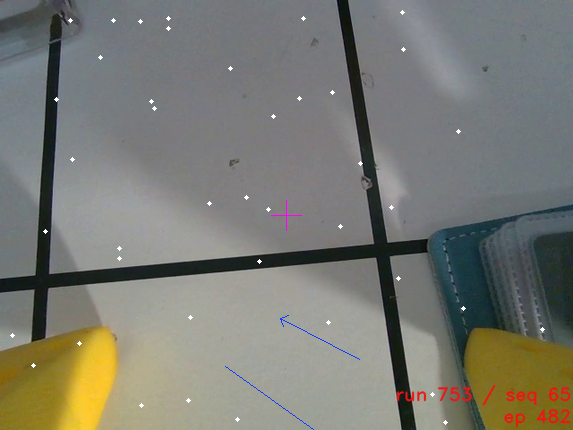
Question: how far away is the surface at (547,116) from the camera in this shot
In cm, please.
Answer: approximately 11.4 cm

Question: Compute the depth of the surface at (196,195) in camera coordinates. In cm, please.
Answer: approximately 10.8 cm

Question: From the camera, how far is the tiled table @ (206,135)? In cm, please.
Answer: approximately 11.2 cm

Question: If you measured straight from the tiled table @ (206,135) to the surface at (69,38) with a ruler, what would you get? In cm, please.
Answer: approximately 6.1 cm

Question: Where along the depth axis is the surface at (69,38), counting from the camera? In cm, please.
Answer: approximately 12.0 cm

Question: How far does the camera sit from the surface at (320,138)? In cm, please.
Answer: approximately 11.2 cm

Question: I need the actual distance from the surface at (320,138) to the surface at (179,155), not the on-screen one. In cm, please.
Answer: approximately 4.4 cm

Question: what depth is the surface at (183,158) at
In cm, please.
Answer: approximately 11.0 cm

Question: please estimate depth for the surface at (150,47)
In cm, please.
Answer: approximately 11.9 cm

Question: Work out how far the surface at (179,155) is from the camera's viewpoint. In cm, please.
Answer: approximately 11.1 cm

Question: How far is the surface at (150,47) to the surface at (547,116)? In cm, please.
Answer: approximately 13.3 cm

